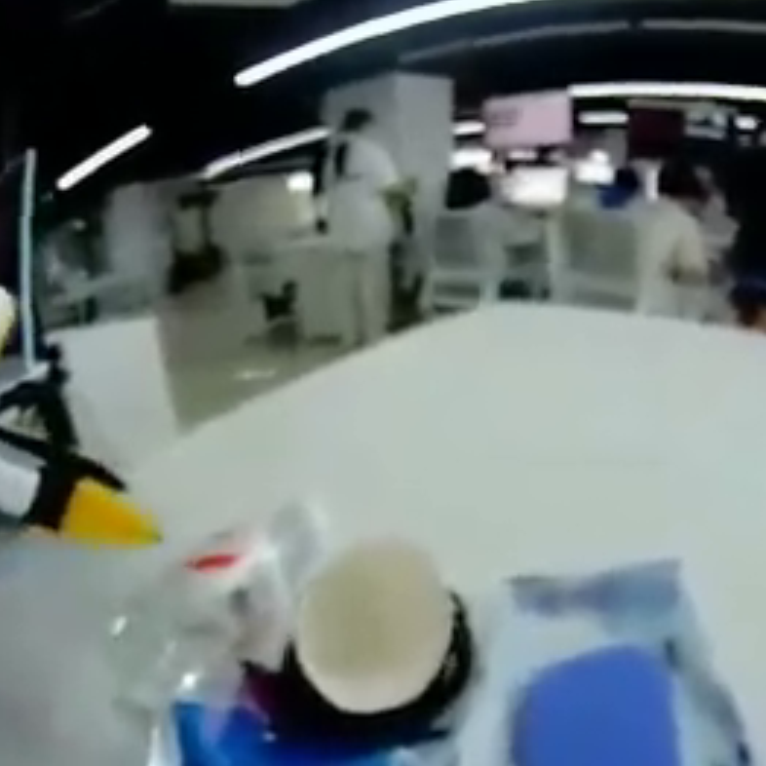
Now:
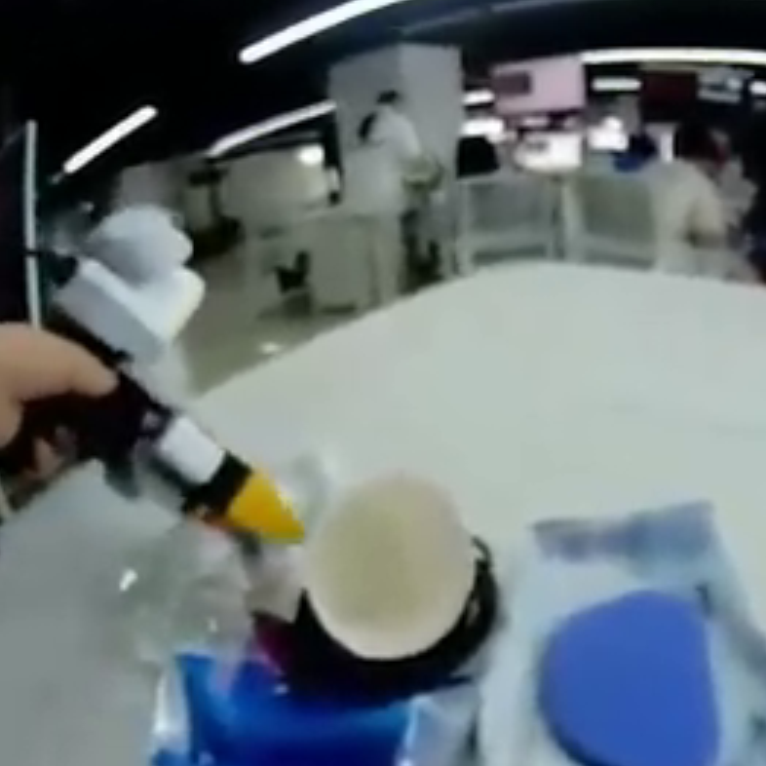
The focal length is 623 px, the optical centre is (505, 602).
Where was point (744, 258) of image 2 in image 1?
[725, 296]
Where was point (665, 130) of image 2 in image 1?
[650, 166]
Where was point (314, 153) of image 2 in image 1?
[303, 180]
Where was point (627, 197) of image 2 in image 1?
[611, 233]
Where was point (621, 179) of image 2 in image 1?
[605, 216]
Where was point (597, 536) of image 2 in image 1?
[570, 592]
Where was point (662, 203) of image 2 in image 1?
[646, 239]
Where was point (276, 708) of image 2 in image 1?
[264, 755]
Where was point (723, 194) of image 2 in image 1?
[706, 230]
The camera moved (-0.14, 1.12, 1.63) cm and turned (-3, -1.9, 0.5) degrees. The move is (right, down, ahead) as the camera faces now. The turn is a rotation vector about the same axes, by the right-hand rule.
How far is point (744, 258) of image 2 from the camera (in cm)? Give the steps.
Match in image 1: (725, 296)
Lens distortion: too large to triangulate
Depth by eye ≈ 223.2 cm
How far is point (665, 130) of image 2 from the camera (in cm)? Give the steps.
Match in image 1: (650, 166)
Lens distortion: too large to triangulate
Depth by eye ≈ 237.7 cm
